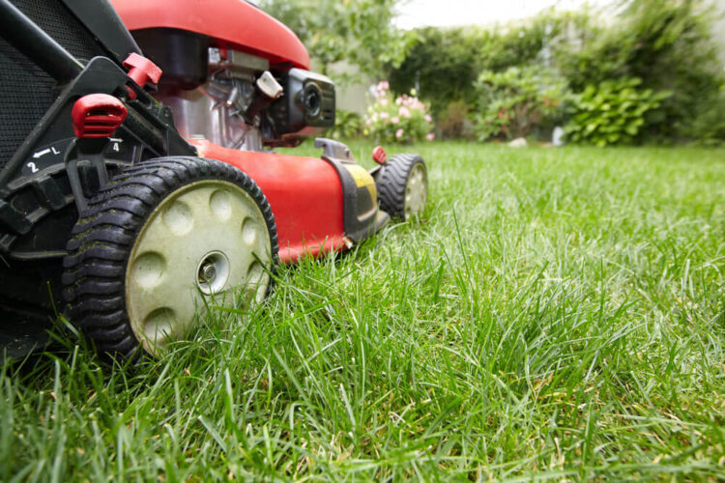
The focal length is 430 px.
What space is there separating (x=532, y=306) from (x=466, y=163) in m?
2.94

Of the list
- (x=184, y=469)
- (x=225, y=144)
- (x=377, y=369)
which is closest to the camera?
(x=184, y=469)

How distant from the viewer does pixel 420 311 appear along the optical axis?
3.37 ft

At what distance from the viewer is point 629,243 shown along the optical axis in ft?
5.23

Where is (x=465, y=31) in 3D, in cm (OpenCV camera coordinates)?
(249, -508, 1028)

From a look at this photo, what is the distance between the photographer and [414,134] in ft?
19.9

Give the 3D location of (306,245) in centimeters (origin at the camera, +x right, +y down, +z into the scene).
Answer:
(-16, 1, 121)

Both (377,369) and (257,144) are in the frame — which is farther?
(257,144)

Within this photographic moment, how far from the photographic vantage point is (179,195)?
780 millimetres

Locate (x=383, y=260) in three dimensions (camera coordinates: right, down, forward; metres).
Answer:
(0.07, 0.06, 1.35)

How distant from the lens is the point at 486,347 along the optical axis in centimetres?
85

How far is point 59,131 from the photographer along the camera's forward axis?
0.74m

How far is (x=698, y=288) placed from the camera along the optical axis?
1.22m

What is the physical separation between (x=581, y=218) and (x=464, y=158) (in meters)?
2.31

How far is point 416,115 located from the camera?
599 centimetres

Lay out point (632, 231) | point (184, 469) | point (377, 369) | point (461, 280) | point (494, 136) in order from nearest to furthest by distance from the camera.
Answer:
1. point (184, 469)
2. point (377, 369)
3. point (461, 280)
4. point (632, 231)
5. point (494, 136)

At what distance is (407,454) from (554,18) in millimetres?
11086

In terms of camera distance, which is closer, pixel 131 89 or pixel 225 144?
pixel 131 89

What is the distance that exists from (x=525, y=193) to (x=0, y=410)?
2372 millimetres

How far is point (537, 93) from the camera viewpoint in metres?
8.30

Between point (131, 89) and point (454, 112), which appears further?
point (454, 112)

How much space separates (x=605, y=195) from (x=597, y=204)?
0.99 feet

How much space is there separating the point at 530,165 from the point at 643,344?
2.92 meters
